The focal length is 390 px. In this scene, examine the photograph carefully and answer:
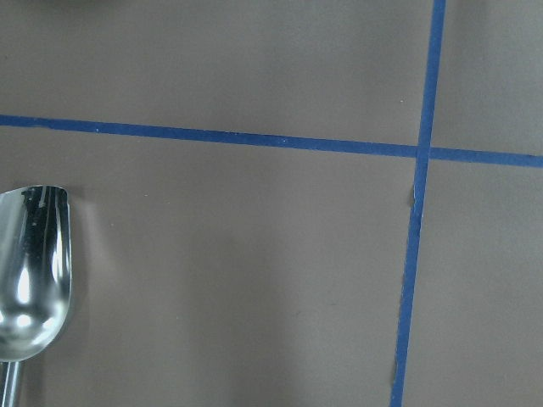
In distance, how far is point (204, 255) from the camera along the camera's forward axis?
355mm

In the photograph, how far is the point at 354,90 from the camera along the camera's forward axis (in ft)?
1.109

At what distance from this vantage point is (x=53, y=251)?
0.347m

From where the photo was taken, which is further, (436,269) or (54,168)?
(54,168)

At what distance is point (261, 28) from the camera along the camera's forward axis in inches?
13.46

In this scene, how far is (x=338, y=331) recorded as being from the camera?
0.349 meters

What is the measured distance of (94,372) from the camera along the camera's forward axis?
0.369m

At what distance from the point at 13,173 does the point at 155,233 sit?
14.7 cm

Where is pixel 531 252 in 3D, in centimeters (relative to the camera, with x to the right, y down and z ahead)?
(22.0, 4.3, 33.3)

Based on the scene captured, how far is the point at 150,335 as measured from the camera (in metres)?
0.363

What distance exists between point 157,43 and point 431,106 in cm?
24.6

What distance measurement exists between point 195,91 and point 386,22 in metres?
0.175

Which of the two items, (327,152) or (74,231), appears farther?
(74,231)

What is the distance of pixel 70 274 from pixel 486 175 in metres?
0.374

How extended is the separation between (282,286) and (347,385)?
0.347 feet

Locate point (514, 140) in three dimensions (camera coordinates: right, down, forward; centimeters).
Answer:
(20.4, -5.2, 33.0)

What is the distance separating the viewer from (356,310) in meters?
0.347

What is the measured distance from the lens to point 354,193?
1.122 feet

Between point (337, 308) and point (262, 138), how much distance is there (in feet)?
0.539

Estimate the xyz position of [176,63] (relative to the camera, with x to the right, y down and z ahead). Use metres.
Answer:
(-0.085, -0.124, 0.349)

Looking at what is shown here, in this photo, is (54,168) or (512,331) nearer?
(512,331)
